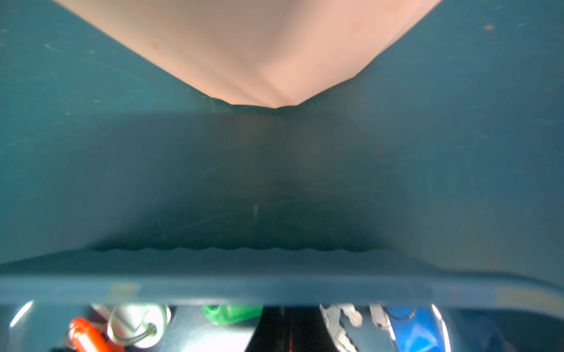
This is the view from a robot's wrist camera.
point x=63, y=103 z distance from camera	4.5 inches
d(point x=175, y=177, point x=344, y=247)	3.9 inches
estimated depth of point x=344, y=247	4.2 inches
